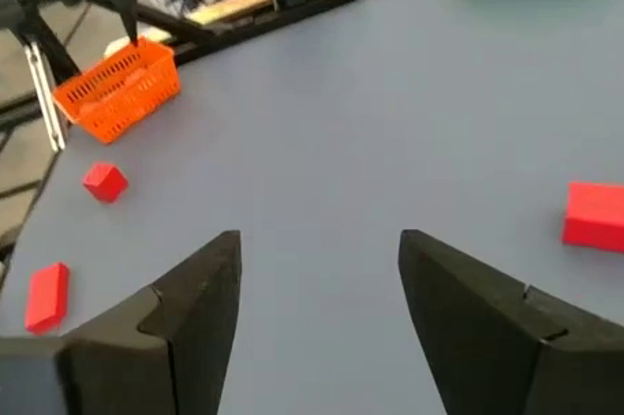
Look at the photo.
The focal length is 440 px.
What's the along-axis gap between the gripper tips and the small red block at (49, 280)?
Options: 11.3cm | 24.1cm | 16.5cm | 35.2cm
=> 24.1cm
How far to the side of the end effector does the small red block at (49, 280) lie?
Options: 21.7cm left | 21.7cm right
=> 21.7cm left
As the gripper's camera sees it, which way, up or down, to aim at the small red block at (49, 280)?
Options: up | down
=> down
